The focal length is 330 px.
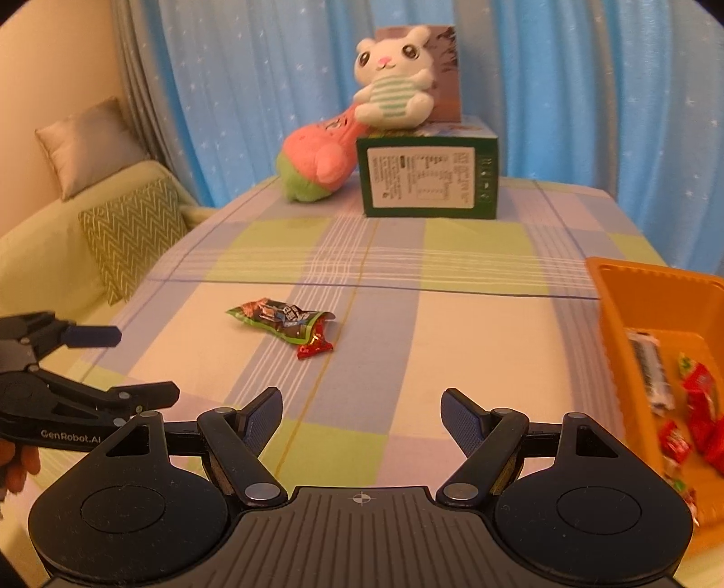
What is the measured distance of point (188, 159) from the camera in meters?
1.19

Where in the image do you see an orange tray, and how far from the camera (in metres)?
[652, 294], 0.247 metres

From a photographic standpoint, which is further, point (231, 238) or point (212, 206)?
point (212, 206)

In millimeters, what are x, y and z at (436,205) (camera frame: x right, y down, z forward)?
(110, -157, 469)

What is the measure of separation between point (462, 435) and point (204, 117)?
1.36 meters

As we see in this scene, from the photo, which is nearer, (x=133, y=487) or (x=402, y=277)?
(x=133, y=487)

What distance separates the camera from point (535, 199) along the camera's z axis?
0.52 meters

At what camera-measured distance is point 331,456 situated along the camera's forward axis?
0.750 feet

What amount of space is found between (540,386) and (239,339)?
0.29m

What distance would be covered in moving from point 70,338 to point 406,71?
0.51 metres

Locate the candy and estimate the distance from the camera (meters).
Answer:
(314, 347), 0.302 meters

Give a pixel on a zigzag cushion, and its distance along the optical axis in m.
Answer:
(131, 235), 0.969 m

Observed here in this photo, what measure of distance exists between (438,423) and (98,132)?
5.112 ft

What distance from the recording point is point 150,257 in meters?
1.04

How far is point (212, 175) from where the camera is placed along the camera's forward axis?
1209 millimetres

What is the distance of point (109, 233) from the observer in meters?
0.91

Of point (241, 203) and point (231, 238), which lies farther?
point (241, 203)

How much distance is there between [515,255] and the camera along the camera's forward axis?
38.8 cm

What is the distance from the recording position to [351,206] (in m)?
0.55

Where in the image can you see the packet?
(276, 316)

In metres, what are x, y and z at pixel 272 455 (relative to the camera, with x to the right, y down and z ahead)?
(-0.066, 0.107, 0.233)
